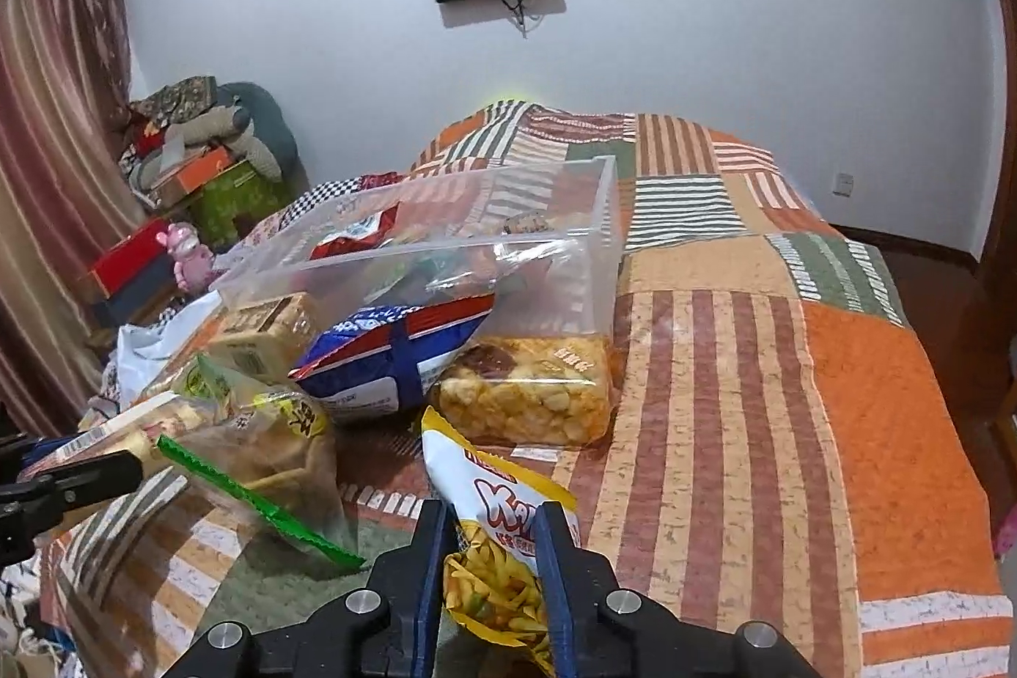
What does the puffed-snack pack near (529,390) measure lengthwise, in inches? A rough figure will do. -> approximately 3 in
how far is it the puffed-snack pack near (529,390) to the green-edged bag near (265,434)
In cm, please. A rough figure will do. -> approximately 10 cm
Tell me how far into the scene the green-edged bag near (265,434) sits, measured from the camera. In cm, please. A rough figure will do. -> approximately 15 cm
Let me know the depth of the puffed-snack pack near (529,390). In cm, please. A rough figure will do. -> approximately 18 cm
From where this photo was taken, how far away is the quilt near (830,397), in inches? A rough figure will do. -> approximately 7 in
